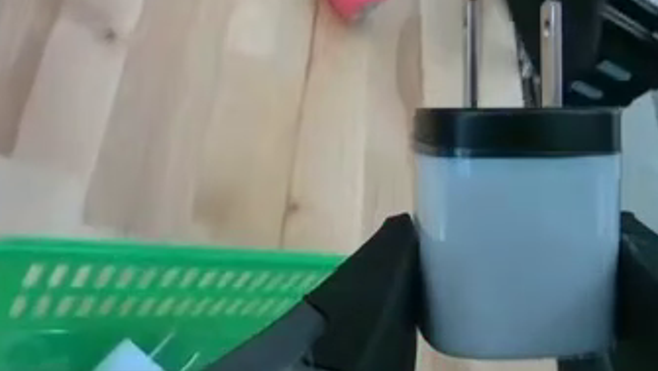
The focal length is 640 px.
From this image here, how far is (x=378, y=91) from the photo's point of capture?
15.62 inches

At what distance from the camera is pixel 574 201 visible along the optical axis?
7.9 cm

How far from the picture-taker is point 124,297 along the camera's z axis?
0.253 metres

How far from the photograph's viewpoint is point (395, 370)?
3.15 inches

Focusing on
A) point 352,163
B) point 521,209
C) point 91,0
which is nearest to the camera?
point 521,209

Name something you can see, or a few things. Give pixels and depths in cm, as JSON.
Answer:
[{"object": "prongs", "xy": [550, 57], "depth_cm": 10.0}]

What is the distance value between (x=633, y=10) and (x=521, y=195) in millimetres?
622

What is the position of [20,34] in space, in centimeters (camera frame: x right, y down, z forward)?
(-13.2, -6.7, 30.2)

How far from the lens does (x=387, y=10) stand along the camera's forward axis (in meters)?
0.433

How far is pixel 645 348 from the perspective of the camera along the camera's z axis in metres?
0.078

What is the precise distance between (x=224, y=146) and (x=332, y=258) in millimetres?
97

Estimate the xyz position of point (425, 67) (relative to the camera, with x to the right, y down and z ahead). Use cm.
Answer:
(6.6, -8.1, 42.9)

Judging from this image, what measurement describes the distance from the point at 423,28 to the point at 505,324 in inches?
15.25

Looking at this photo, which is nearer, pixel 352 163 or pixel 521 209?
pixel 521 209

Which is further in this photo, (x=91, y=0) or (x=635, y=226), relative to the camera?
(x=91, y=0)

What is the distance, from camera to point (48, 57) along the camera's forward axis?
0.303 metres

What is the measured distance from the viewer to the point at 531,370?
0.368m

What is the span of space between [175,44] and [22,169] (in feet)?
0.319
